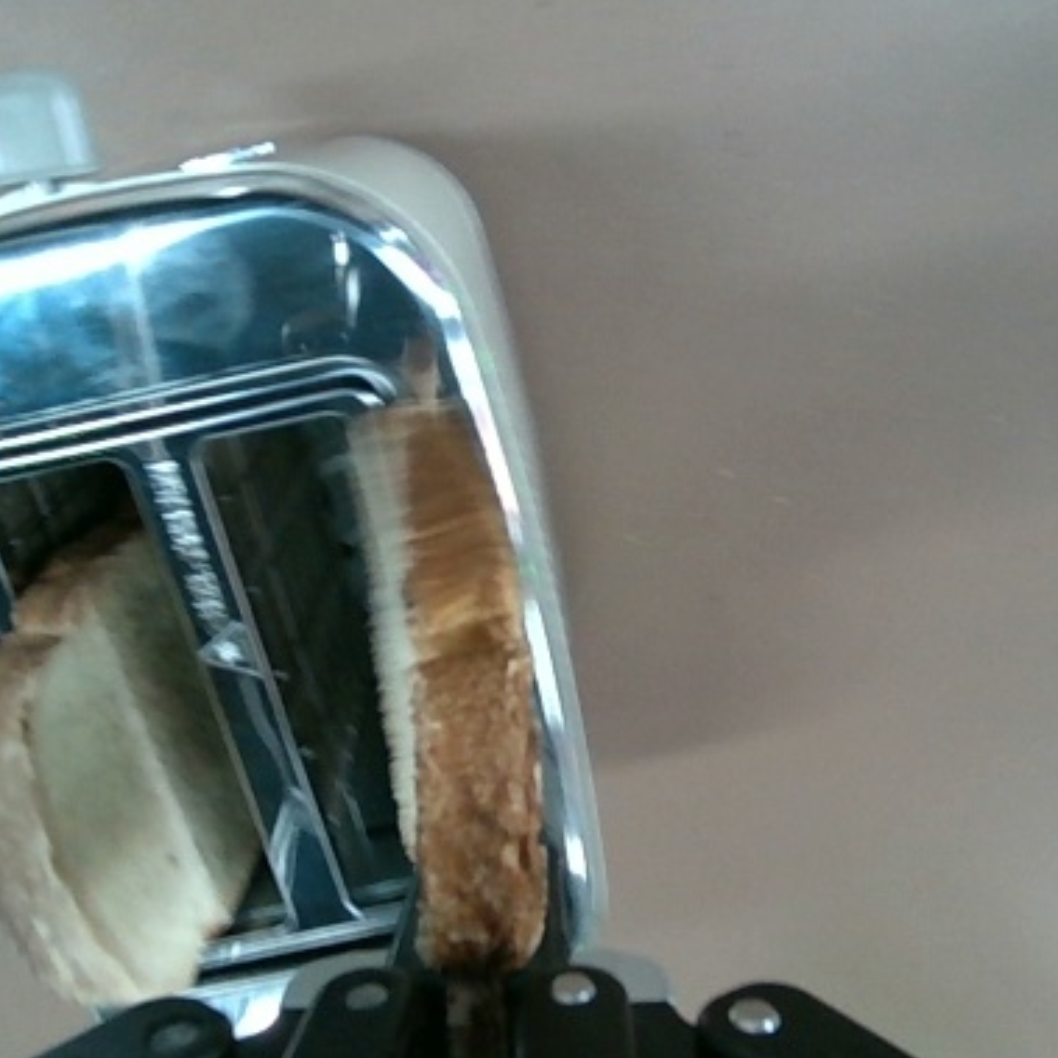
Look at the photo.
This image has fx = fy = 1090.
**Distance of the bread slice at pixel 450,640 from the lens? Round it.**
13 centimetres

**What's the real length of the bread slice at pixel 450,640, longest dimension? Round it.**
8 centimetres

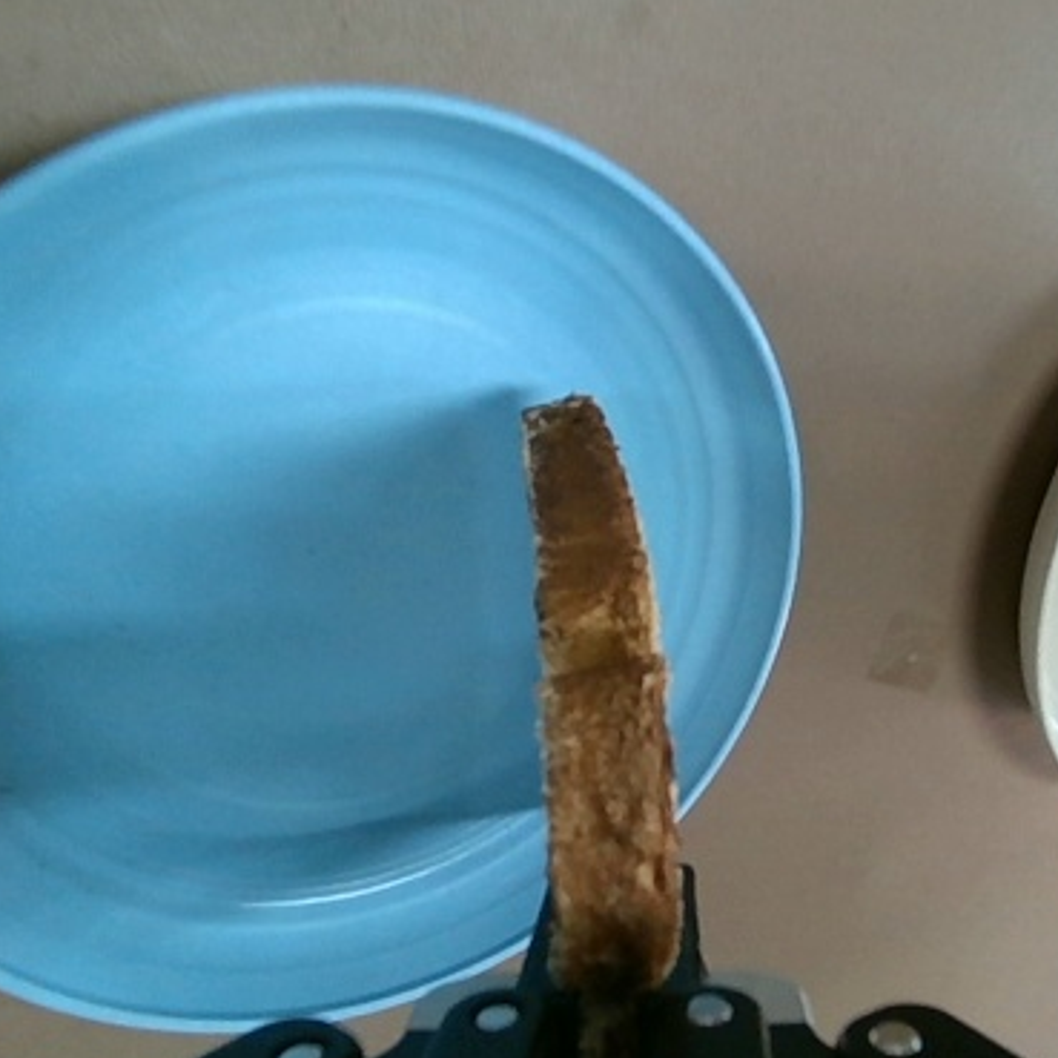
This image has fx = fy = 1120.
**Distance of the bread slice at pixel 609,755 from the lens? Round it.**
12 centimetres

